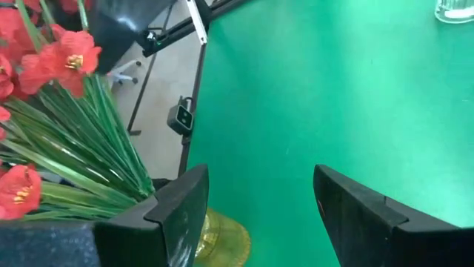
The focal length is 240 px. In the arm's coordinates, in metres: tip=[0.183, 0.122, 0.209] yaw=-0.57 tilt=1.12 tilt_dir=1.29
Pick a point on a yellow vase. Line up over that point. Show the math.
Yellow vase: pixel (223, 251)
Going straight down, the gripper lands at: (352, 262)
Offset right in the image ≈ -0.122 m
Offset up in the image ≈ 0.012 m
Image right, in the arm's axes = (cos(yaw), sin(yaw)) = (cos(-0.57), sin(-0.57)) = (0.842, -0.540)
Image up, in the arm's axes = (-sin(yaw), cos(yaw)) = (0.540, 0.842)
Move = offset right × image right + offset up × image up = -0.122 × (0.842, -0.540) + 0.012 × (0.540, 0.842) = (-0.096, 0.076) m
New position = tip + move = (0.183, 0.122) + (-0.096, 0.076) = (0.087, 0.198) m
Length of the move = √((-0.096)² + 0.076²) = 0.122 m
Lined up to begin with (within 0.02 m)? 0.122 ≥ 0.02, so no
